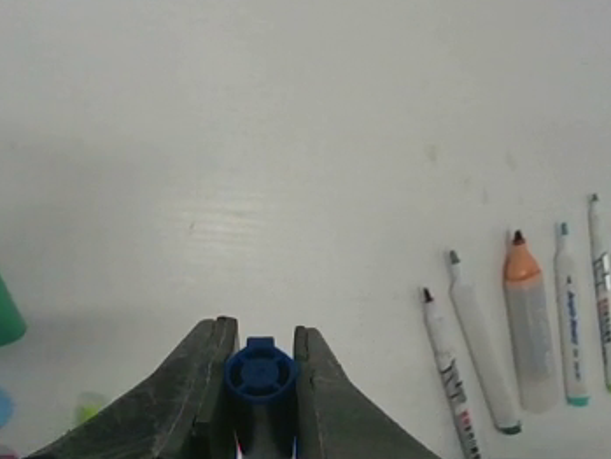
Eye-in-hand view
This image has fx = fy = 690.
Prompt: Find how much deeper pixel (35, 254) is than the dark blue pen cap seen at (259, 391) in this image. In meters, please. No need to be exact.
Response: 0.10

Prompt: Camera-to-pixel (226, 272) range (meters)? No need to be exact.
Response: 0.26

Prompt: Say the depth of pixel (205, 360). In meters, please. No need to be exact.
Response: 0.11

Prompt: is pixel (214, 172) further away than 0.1 m from cam
Response: yes

Prompt: Estimate the distance from the camera to pixel (188, 265). In meters, please. No need to be exact.
Response: 0.25

